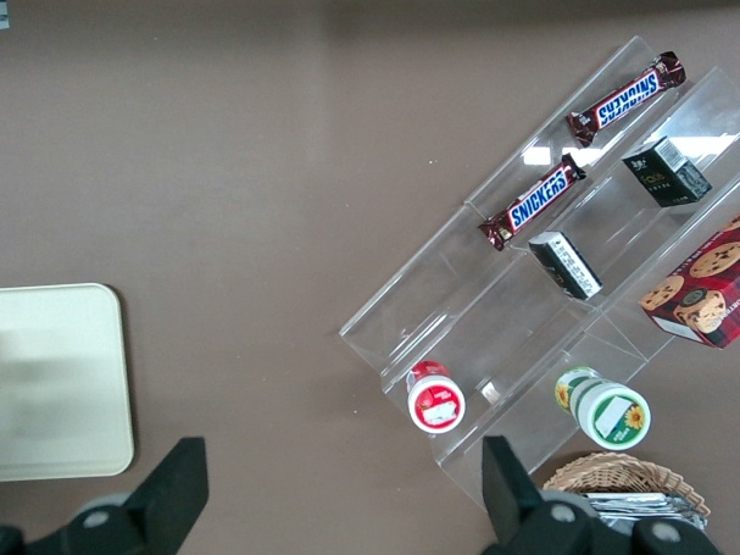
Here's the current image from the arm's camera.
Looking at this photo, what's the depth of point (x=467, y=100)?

about 60.5 cm

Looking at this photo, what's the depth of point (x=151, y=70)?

about 60.2 cm

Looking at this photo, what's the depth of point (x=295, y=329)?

about 62.8 cm

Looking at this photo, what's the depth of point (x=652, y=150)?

about 46.2 cm

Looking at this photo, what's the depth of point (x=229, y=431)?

about 63.8 cm

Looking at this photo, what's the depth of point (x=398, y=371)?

about 61.3 cm

